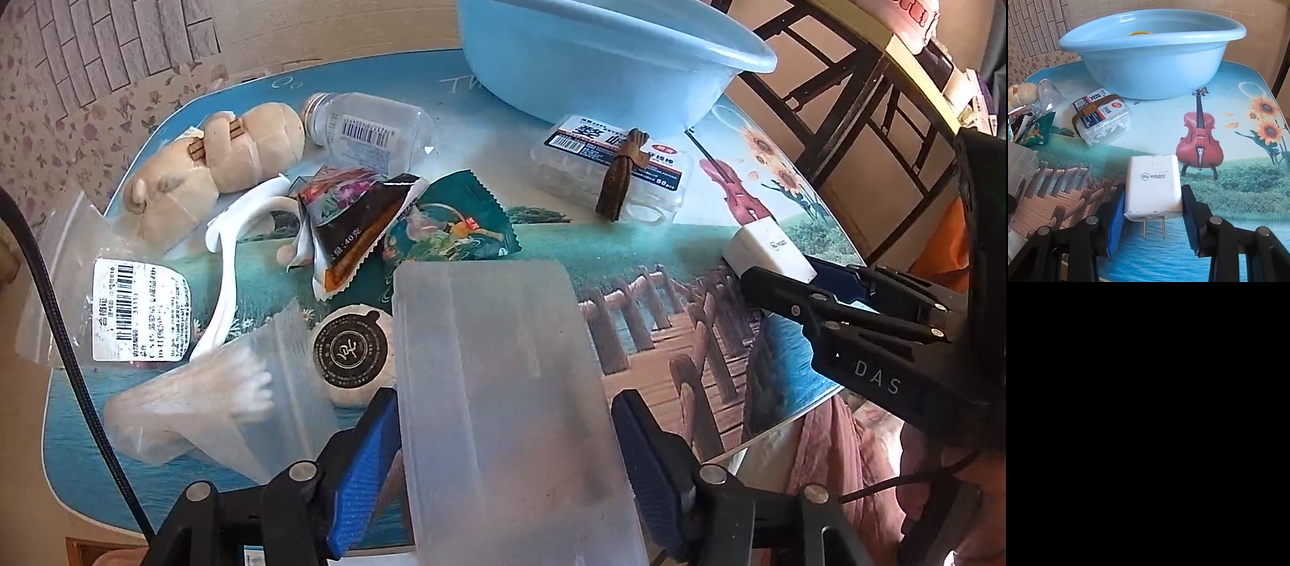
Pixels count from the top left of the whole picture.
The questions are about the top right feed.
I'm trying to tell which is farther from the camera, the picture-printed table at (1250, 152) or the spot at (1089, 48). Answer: the picture-printed table at (1250, 152)
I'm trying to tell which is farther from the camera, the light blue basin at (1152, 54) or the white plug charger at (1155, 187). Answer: the light blue basin
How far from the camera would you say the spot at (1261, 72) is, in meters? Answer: approx. 0.636 m
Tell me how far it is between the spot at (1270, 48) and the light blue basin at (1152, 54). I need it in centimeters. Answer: approx. 75.8 cm
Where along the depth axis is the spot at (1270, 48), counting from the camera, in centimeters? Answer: approx. 51.9 cm
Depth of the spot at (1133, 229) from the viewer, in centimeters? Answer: approx. 11.4 cm
